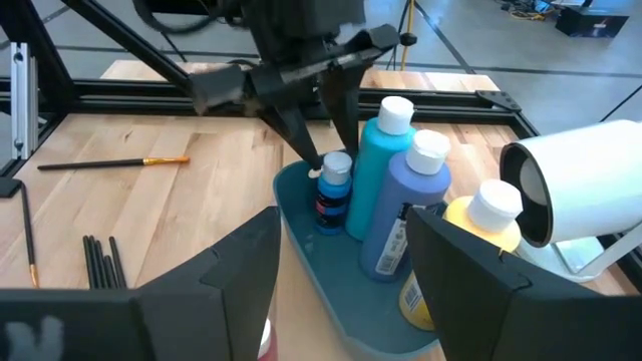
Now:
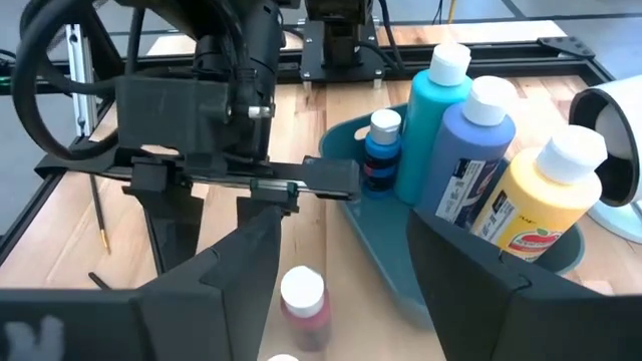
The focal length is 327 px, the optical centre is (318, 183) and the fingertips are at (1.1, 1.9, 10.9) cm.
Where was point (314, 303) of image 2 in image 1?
[263, 342]
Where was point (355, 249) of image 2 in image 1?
[305, 285]
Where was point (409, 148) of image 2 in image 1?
[359, 190]
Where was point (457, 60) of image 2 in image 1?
[402, 113]
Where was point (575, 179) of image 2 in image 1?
[498, 229]
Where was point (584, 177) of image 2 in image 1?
[505, 227]
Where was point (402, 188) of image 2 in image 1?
[353, 225]
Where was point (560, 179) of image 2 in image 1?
[486, 228]
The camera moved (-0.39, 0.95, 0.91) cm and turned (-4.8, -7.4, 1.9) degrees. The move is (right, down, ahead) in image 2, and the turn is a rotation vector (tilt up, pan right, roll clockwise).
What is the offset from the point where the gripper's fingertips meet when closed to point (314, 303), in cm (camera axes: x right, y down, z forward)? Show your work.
Same point in image 1: (263, 342)
Lens distortion: small
Corrected for the turn = (263, 342) rotated by (4.8, 7.4, -1.9) degrees = (312, 309)
Shift in y = 309 - 303 = 6 px, too small to triangulate
Estimated depth ~ 19.4 cm
Right of the camera = (x - centre x) * depth / focal length = (314 - 318) * 19.4 / 327 = -0.2 cm
Down from the camera = (y - centre y) * depth / focal length = (303 - 183) * 19.4 / 327 = 7.1 cm
From the fingertips = (right, down, depth) - fingertips = (-0.2, 7.1, 19.4) - (1.1, 1.9, 10.9) = (-1.3, 5.2, 8.5) cm
If I closed now, would that point be between the fingertips? no
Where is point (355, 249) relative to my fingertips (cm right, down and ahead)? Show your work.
Same point in image 1: (305, 285)
Lens distortion: small
Corrected for the turn = (305, 285) rotated by (4.8, 7.4, -1.9) degrees = (350, 256)
Shift in y = 256 - 249 = 7 px, too small to triangulate
Estimated depth ~ 32.1 cm
Right of the camera = (x - centre x) * depth / focal length = (355 - 318) * 32.1 / 327 = 3.6 cm
Down from the camera = (y - centre y) * depth / focal length = (249 - 183) * 32.1 / 327 = 6.5 cm
From the fingertips = (right, down, depth) - fingertips = (3.6, 6.5, 32.1) - (1.1, 1.9, 10.9) = (2.5, 4.6, 21.2) cm
If I closed now, would that point be between the fingertips? no
